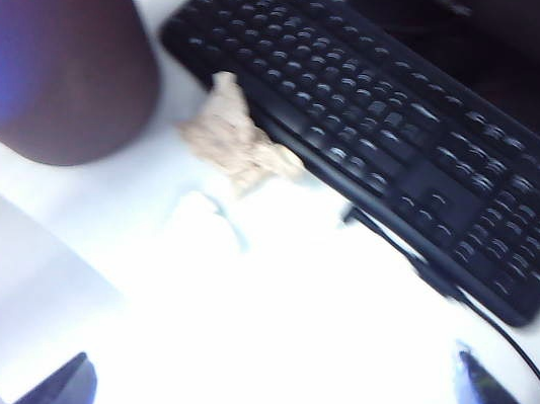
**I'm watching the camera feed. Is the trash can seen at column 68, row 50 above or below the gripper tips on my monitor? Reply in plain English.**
In the photo, the trash can seen at column 68, row 50 is above the gripper tips.

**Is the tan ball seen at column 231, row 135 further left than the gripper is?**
Yes

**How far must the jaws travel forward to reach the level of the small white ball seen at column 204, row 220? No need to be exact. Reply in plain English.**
The small white ball seen at column 204, row 220 is 28 centimetres ahead.

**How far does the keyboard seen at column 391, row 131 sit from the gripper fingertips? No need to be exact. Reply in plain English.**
Distance is 35 centimetres.

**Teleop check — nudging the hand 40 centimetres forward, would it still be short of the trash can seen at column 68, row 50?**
No

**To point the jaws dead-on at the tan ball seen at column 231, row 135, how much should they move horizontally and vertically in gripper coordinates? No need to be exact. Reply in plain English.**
Aligning the claw with the tan ball seen at column 231, row 135 in the end effector's frame takes 8 centimetres left and 12 centimetres down.

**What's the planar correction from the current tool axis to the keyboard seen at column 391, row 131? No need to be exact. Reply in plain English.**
The alignment correction needed for the keyboard seen at column 391, row 131 in the gripper's frame is 7 centimetres right and 11 centimetres down.

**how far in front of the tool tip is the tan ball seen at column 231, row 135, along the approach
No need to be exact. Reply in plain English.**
Close to 34 centimetres.

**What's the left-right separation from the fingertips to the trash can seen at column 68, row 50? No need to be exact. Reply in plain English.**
16 centimetres left or so.

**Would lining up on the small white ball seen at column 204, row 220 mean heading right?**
No

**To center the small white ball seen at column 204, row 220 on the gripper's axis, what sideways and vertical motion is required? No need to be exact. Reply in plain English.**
The alignment correction needed for the small white ball seen at column 204, row 220 in the gripper frame is 10 centimetres left and 17 centimetres down.

